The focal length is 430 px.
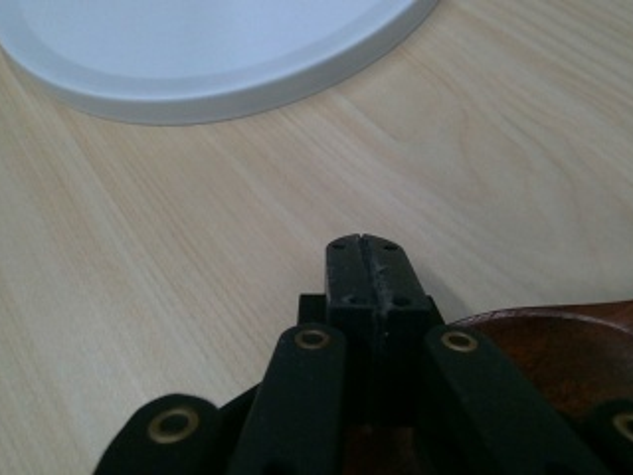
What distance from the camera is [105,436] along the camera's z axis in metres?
0.111

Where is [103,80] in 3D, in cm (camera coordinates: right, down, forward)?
(-7.6, -5.6, 15.3)

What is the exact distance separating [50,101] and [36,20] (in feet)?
0.120

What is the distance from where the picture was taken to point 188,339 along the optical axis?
0.393 ft

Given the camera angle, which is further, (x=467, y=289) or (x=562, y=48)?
(x=562, y=48)

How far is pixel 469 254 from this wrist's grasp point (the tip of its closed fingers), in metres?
0.035

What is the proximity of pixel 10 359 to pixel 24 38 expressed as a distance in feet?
0.411

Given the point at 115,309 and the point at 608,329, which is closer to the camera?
the point at 608,329

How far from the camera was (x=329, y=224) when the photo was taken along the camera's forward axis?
0.130m

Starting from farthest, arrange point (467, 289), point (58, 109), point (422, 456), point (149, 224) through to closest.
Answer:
point (58, 109) > point (149, 224) > point (467, 289) > point (422, 456)

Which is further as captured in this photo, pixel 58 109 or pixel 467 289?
pixel 58 109

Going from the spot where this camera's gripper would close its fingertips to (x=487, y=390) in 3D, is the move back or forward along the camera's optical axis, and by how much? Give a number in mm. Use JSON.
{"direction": "back", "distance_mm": 53}

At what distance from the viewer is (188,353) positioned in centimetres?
11.8

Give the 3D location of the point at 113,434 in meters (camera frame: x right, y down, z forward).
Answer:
(-0.053, 0.051, 0.111)

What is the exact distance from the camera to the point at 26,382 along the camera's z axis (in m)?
0.120

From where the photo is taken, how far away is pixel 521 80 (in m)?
0.143

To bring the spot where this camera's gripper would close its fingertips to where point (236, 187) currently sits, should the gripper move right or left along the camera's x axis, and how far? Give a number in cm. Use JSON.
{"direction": "left", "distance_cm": 3.5}

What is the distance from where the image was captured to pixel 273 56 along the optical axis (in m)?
0.148

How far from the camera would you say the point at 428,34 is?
6.19 inches

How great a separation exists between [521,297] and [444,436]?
6.1 cm

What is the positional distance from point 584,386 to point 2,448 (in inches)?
5.61

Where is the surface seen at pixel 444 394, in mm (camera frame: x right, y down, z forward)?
(19, 23, 63)

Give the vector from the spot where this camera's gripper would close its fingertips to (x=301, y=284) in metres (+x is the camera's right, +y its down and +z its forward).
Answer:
(-0.013, 0.005, 0.010)

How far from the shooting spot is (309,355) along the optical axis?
68 millimetres

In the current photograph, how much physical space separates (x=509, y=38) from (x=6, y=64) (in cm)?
20.3

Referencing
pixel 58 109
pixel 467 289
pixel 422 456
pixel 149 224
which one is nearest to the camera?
pixel 422 456

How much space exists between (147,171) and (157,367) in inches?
2.64
